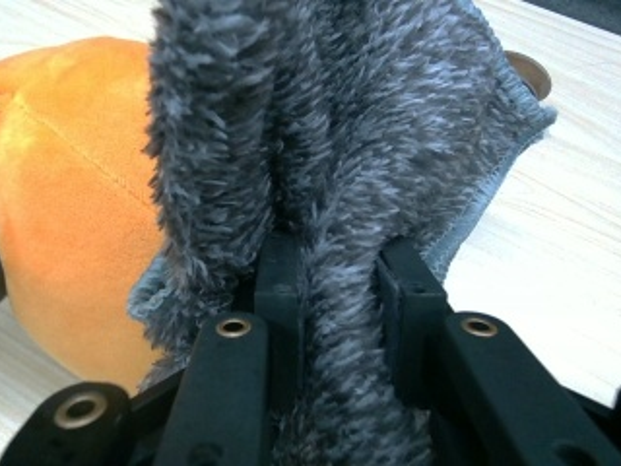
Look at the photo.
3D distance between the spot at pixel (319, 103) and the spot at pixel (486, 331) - 52mm
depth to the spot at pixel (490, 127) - 120mm
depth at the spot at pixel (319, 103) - 85mm
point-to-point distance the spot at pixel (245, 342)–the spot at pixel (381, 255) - 36mm
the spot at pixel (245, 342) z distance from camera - 66mm
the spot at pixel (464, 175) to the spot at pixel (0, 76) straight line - 114mm
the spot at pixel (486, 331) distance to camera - 71mm
